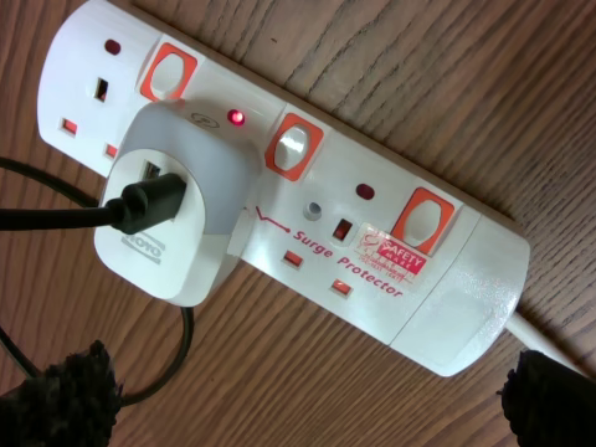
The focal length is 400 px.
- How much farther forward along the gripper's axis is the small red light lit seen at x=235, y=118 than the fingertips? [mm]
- 78 millimetres
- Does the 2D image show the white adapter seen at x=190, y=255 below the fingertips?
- No
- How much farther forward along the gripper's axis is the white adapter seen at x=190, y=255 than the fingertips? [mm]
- 40 millimetres
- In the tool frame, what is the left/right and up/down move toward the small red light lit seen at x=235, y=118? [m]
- 0.032 metres left; 0.044 metres up
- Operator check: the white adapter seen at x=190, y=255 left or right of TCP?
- Left
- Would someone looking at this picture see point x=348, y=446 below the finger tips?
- Yes
